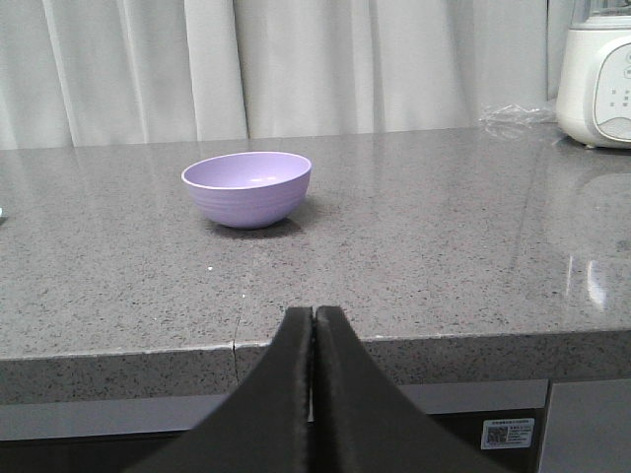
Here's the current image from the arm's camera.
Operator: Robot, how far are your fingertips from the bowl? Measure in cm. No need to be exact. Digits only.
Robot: 34
